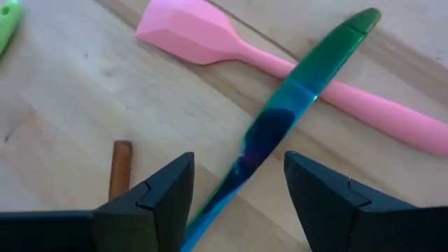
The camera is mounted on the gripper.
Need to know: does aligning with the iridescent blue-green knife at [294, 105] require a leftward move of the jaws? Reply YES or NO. NO.
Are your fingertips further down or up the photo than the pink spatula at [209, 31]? The fingertips are further down in the photo.
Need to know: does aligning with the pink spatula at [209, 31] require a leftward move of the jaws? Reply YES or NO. YES.
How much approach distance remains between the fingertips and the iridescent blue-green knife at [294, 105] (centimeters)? 2.9 centimeters or so.
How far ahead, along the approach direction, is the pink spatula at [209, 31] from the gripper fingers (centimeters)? Something like 5.9 centimeters.
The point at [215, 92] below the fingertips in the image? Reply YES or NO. NO.
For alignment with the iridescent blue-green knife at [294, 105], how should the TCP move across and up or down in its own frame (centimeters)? It's 3.0 centimeters to the right and 2.0 centimeters up in the gripper's frame.
